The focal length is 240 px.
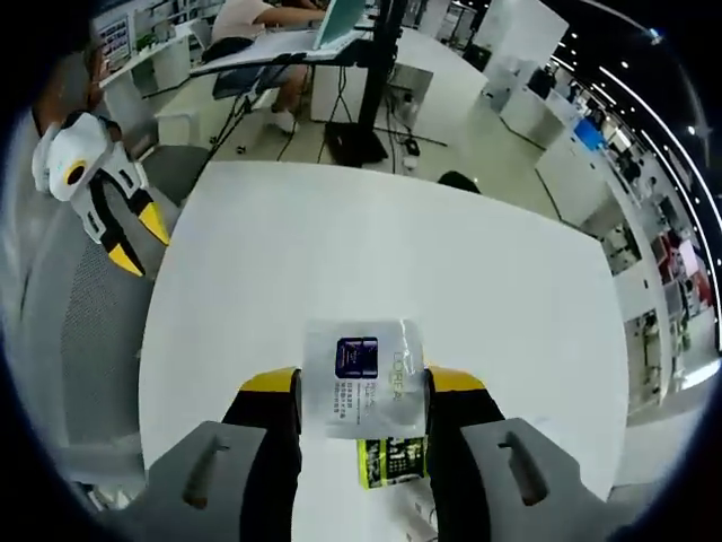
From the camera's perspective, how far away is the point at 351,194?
0.360 metres

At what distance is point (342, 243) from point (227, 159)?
1473 millimetres

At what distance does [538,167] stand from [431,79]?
5.922 ft

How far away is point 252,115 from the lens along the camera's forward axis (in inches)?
59.88

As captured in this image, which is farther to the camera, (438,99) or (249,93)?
(438,99)

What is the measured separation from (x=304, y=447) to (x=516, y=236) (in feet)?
1.622

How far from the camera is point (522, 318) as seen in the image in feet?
1.059

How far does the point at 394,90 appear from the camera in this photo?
171.1 cm

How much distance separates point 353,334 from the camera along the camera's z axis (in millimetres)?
123

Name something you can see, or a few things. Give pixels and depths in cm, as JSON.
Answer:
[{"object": "green-and-black sachet", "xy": [389, 461], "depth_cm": 20.2}, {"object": "white table", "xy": [372, 260], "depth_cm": 31.6}]

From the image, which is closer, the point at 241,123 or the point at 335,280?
the point at 335,280

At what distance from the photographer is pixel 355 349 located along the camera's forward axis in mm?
118

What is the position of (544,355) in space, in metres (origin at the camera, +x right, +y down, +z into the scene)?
(0.311, 0.153, 0.301)

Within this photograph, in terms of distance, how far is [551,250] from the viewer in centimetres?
41.8

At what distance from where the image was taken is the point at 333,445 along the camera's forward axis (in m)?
0.206

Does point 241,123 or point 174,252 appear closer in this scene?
point 174,252

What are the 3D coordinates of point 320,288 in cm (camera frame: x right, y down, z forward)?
(-5.1, 2.7, 28.6)

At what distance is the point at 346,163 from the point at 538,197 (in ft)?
6.400
